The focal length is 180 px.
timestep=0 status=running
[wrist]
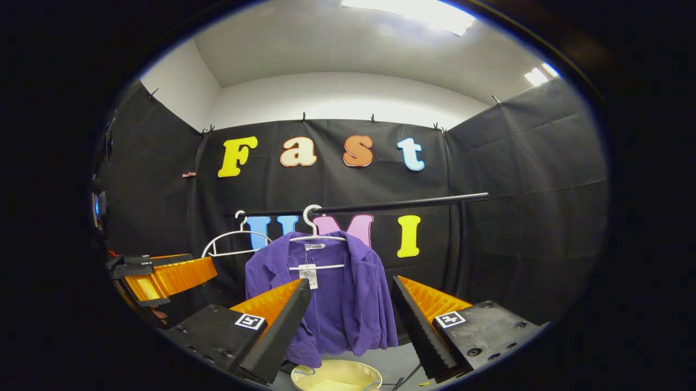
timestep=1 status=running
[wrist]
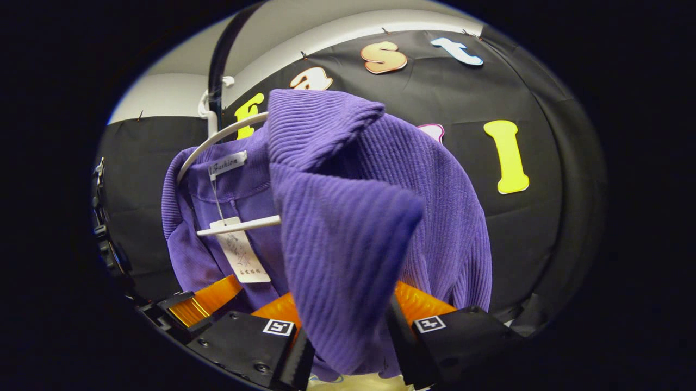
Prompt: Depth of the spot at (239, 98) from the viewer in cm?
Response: around 82.1 cm

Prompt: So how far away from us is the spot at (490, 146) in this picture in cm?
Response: around 40.0 cm

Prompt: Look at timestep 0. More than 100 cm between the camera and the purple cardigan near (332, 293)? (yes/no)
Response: no

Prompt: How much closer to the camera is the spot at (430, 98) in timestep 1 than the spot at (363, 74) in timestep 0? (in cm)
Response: 120.3 cm

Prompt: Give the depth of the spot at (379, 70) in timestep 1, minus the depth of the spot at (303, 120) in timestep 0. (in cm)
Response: -56.8 cm

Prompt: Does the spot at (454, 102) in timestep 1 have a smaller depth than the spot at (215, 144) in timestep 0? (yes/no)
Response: yes

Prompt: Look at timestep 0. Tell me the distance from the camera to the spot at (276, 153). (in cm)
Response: around 99.9 cm

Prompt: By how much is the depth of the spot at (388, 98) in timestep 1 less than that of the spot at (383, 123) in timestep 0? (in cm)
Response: 66.1 cm

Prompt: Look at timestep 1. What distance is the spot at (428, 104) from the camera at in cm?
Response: around 47.2 cm

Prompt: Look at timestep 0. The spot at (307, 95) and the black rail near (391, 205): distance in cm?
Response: around 177.1 cm

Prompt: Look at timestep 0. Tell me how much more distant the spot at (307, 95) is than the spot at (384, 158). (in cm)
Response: around 37.4 cm

